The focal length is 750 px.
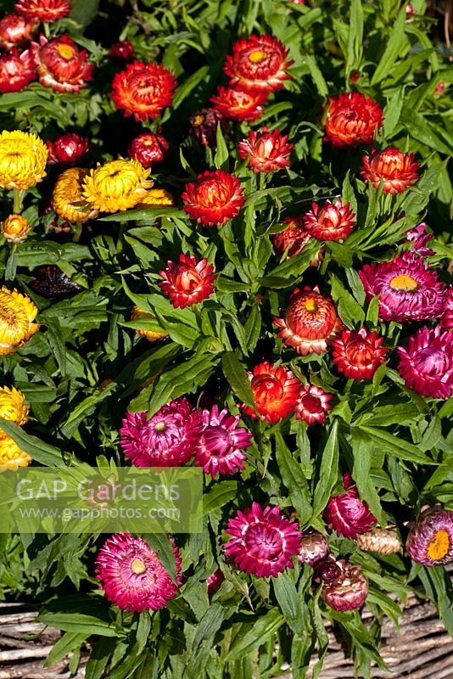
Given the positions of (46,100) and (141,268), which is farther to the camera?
(46,100)

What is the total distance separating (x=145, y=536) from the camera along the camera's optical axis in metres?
2.00

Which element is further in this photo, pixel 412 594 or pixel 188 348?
pixel 412 594

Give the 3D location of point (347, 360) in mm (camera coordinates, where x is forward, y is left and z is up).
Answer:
(1938, -312, -54)

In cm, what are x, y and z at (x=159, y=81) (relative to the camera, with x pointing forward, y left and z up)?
(246, 22, 85)

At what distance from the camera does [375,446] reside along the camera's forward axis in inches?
82.1

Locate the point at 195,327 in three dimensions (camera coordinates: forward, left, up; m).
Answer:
(2.06, 0.09, 0.03)

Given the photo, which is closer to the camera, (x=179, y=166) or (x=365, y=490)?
(x=365, y=490)

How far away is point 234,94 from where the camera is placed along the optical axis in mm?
2422

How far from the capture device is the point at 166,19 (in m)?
3.19

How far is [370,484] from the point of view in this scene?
208 cm

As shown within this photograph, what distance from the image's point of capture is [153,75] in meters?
2.46

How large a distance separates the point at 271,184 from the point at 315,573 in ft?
3.98

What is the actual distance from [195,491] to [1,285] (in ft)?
3.03

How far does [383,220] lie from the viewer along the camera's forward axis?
222 centimetres

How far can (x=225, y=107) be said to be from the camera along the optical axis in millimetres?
2439

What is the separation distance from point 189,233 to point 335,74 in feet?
4.06

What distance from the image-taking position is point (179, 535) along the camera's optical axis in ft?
6.87

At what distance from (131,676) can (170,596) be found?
0.94 ft

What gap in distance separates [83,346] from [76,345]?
0.03 m

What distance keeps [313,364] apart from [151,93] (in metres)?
1.04
